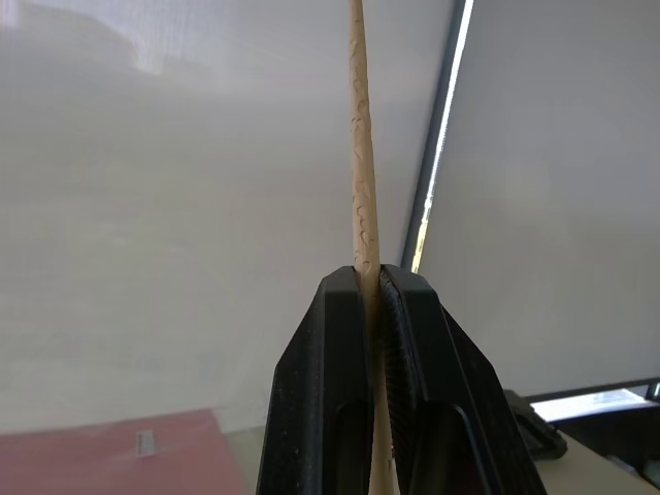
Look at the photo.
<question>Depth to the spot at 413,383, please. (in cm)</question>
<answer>6 cm</answer>
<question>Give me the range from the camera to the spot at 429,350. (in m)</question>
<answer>0.07 m</answer>
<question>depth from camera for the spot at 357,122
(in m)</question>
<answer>0.11 m</answer>
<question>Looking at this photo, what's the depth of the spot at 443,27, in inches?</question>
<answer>27 in</answer>
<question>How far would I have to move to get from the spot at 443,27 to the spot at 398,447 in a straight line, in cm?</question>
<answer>77 cm</answer>
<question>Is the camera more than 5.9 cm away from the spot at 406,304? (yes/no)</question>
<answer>yes</answer>
